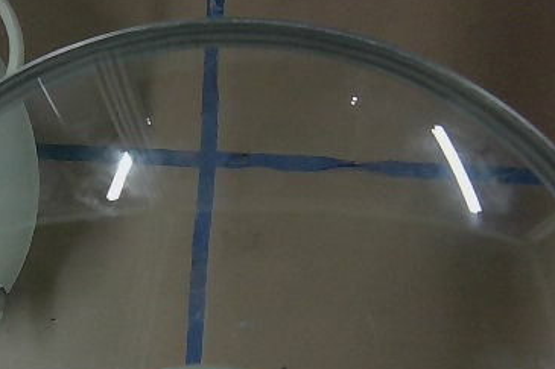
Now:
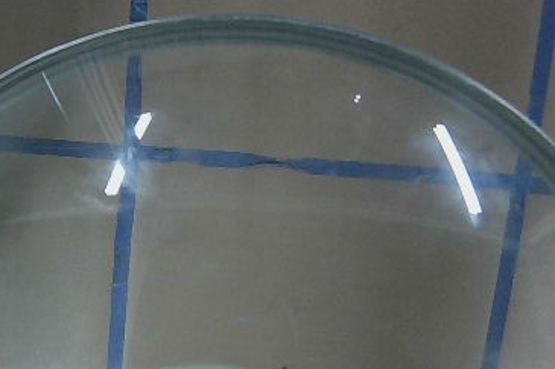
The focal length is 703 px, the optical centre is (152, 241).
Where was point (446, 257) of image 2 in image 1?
[523, 255]
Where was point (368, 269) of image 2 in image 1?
[446, 269]
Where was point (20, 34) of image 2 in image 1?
hidden
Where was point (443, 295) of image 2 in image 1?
[521, 293]
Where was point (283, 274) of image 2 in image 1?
[360, 275]
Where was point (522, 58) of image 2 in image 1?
out of view
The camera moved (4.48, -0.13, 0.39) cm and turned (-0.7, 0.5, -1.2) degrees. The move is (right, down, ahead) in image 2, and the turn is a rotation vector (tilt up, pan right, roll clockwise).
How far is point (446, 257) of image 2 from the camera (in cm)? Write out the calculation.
Same point in image 1: (523, 255)
Lens distortion: small
Without the rotation = (523, 255) rotated by (0.7, -0.5, 1.2) degrees = (515, 254)
Parallax in x = 515 - 446 = 69 px
Pixels from centre = 515 - 152 = 363 px
Depth = (focal length · move right - pixels from centre · move ahead) / parallax = (703 · 4.48 - 363 · 0.39) / 69 = (3149.44 - 141.57) / 69 = 3007.87 / 69 = 43.6 cm
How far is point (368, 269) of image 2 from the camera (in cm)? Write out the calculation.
Same point in image 1: (446, 269)
Lens distortion: small
Without the rotation = (446, 269) rotated by (0.7, -0.5, 1.2) degrees = (438, 266)
Parallax in x = 438 - 368 = 70 px
Pixels from centre = 438 - 152 = 286 px
Depth = (focal length · move right - pixels from centre · move ahead) / parallax = (703 · 4.48 - 286 · 0.39) / 70 = (3149.44 - 111.54) / 70 = 3037.9 / 70 = 43.4 cm
